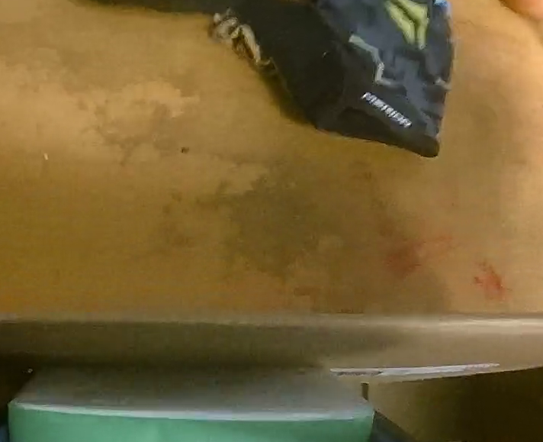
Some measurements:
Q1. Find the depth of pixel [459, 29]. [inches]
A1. ~15.5 in

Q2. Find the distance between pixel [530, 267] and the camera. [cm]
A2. ~35.0 cm

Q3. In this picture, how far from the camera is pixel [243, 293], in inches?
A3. ~11.7 in

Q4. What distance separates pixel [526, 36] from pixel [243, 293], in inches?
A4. ~12.5 in

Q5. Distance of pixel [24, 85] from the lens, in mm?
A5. ~300 mm

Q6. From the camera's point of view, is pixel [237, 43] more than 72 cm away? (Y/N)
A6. N

